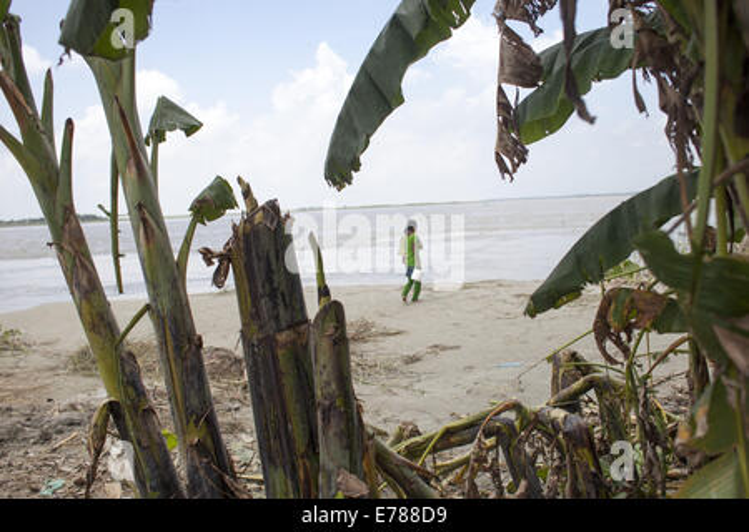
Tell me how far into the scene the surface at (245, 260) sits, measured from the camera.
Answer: ~256.2 cm
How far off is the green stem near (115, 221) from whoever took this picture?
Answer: ~301.1 cm
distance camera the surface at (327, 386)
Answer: ~237.8 cm
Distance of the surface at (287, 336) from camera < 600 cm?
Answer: Yes
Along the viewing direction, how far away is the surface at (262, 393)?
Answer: ~256.7 cm
